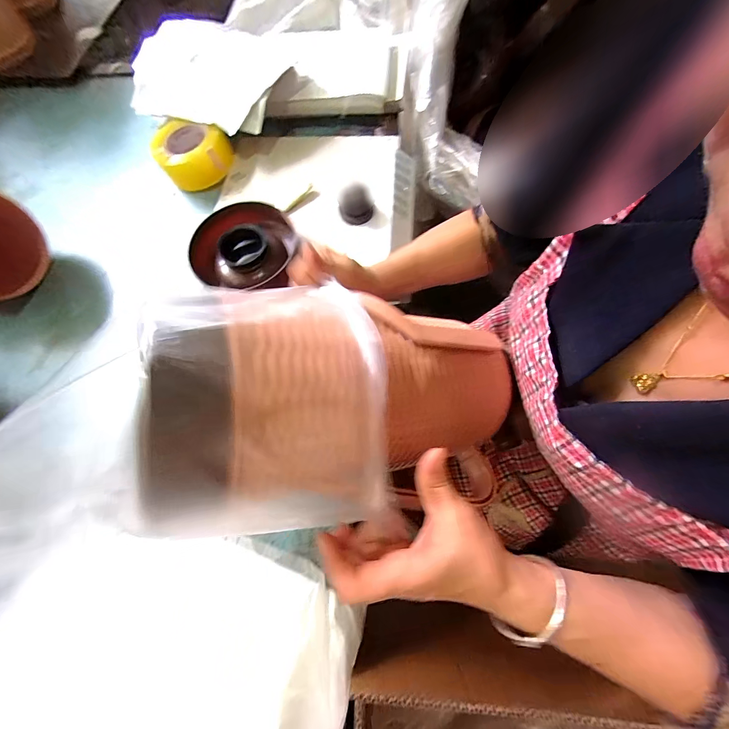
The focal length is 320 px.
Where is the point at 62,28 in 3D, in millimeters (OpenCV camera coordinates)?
(-656, -728, 685)

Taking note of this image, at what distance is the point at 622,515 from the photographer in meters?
0.226

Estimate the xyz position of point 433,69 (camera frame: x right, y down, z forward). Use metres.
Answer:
(0.114, -0.486, 0.520)

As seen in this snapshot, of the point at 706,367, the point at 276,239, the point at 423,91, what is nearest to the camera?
the point at 706,367

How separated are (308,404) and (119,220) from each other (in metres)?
0.767

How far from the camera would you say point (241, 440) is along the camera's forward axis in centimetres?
18.6

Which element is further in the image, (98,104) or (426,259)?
(98,104)

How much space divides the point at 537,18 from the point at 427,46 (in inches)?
7.07

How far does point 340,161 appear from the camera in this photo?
0.580 metres

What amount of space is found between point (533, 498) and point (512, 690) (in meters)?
0.198

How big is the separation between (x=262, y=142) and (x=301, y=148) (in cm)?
6.7

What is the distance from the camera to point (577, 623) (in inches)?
8.40

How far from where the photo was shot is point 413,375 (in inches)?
10.01

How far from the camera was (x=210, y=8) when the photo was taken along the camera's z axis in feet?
5.193

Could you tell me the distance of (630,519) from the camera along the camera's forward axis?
22.1 centimetres

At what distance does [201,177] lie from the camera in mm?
537

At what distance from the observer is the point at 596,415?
213 mm

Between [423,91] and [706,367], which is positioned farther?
[423,91]

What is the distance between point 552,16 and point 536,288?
568 mm

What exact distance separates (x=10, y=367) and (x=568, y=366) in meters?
0.696

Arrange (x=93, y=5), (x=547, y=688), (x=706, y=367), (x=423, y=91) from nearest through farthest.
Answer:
1. (x=706, y=367)
2. (x=547, y=688)
3. (x=423, y=91)
4. (x=93, y=5)

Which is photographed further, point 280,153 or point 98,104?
point 98,104

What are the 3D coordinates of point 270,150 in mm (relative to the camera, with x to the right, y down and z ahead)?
(-166, -378, 559)
